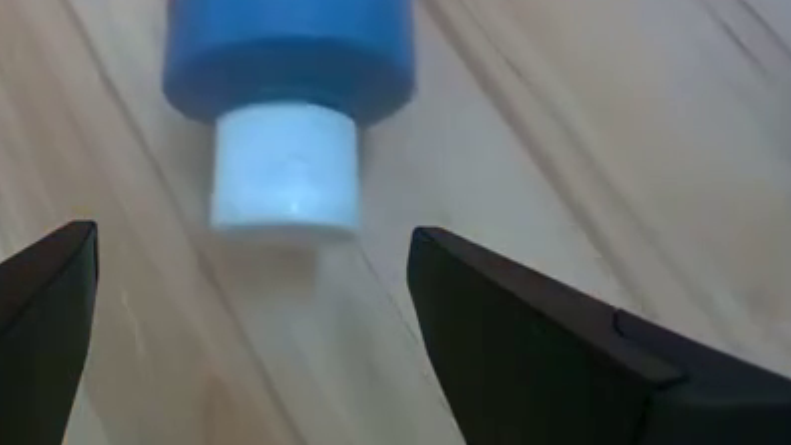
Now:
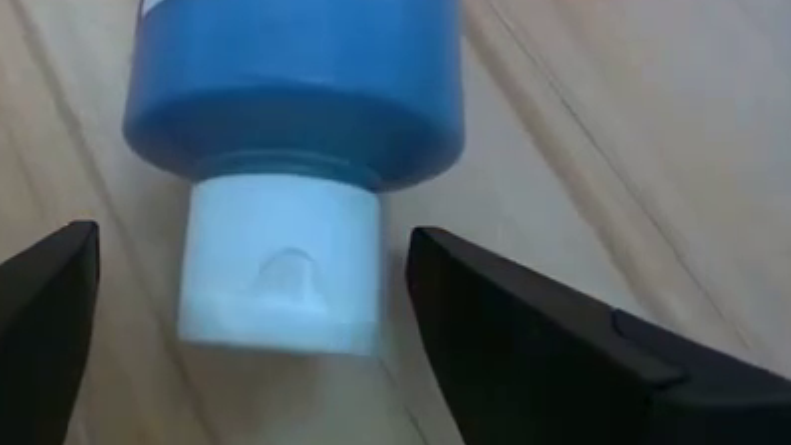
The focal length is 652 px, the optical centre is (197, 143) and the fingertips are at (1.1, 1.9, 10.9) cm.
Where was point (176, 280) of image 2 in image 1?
[207, 191]
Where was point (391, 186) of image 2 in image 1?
[367, 117]
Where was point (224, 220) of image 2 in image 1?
[242, 141]
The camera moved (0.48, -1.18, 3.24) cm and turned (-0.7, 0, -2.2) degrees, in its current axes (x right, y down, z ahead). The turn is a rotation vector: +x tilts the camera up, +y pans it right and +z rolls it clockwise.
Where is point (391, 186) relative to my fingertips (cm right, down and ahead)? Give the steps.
In image 1: (367, 117)
Lens distortion: small
Corrected for the turn = (367, 117) rotated by (0.7, 0, 2.2) degrees = (368, 116)
Parallax in y = 116 - 186 = -70 px
Pixels from centre = 116 - 143 = -27 px
Depth = (focal length * move down - pixels from centre * move ahead) / parallax = (652 * (-1.18) - (-27) * 3.24) / (-70) = (-769.36 - (-87.48)) / (-70) = -681.88 / (-70) = 9.7 cm
Right of the camera = (x - centre x) * depth / focal length = (391 - 197) * 9.7 / 652 = 2.9 cm
Down from the camera = (y - centre y) * depth / focal length = (186 - 143) * 9.7 / 652 = 0.6 cm
Offset = (right, down, depth) - fingertips = (2.9, 0.6, 9.7) - (1.1, 1.9, 10.9) = (1.8, -1.3, -1.2) cm
Between the fingers? maybe
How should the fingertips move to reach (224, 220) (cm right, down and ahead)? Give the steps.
In image 1: (242, 141)
Lens distortion: small
Corrected for the turn = (242, 141) rotated by (0.7, 0, 2.2) degrees = (242, 135)
Parallax in y = 135 - 220 = -85 px
Pixels from centre = 135 - 143 = -8 px
Depth = (focal length * move down - pixels from centre * move ahead) / parallax = (652 * (-1.18) - (-8) * 3.24) / (-85) = (-769.36 - (-25.92)) / (-85) = -743.44 / (-85) = 8.7 cm
Right of the camera = (x - centre x) * depth / focal length = (224 - 197) * 8.7 / 652 = 0.4 cm
Down from the camera = (y - centre y) * depth / focal length = (220 - 143) * 8.7 / 652 = 1.0 cm
Offset = (right, down, depth) - fingertips = (0.4, 1.0, 8.7) - (1.1, 1.9, 10.9) = (-0.7, -0.9, -2.2) cm
Between the fingers? maybe
